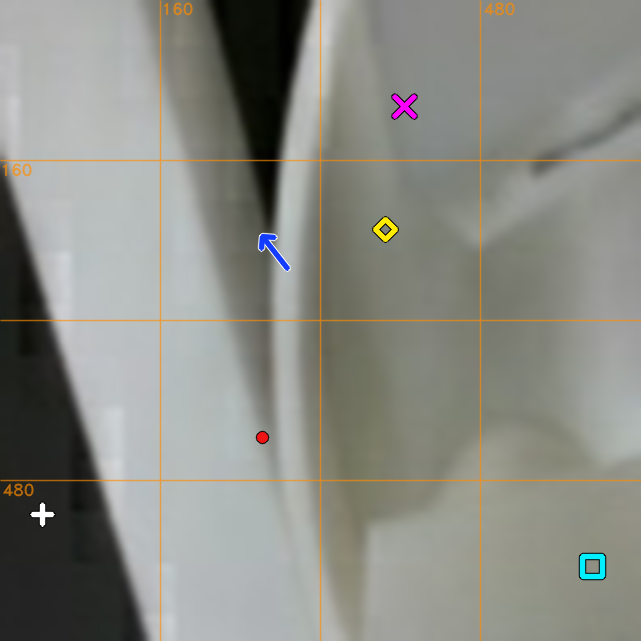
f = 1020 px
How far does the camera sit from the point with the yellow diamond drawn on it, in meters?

0.144

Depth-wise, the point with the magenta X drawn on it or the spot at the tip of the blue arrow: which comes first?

point with the magenta X drawn on it

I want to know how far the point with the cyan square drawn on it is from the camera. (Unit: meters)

0.115

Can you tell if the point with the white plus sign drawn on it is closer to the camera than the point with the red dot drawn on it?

No.

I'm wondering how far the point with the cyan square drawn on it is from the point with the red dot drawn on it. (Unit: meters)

0.042

